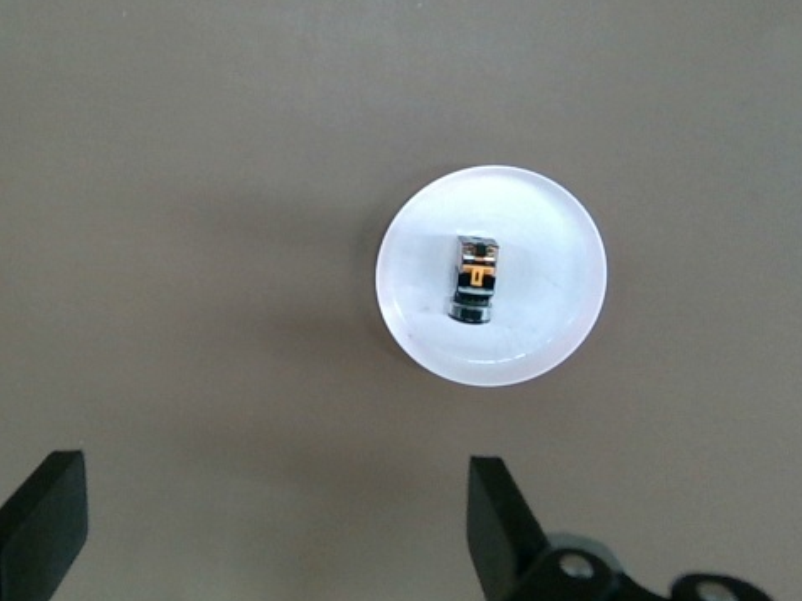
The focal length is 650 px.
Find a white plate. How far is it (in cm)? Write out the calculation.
Location: (551, 258)
Opposite edges: (376, 275), (605, 275)
Size in pixels = 605 - 376 = 229 px
True size ≈ 18.5 cm
Depth = focal length * true size / size in pixels = 650 * 18.5 / 229 = 52.5 cm
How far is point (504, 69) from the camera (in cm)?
51.6
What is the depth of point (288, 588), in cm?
61.7
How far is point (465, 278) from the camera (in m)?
0.514
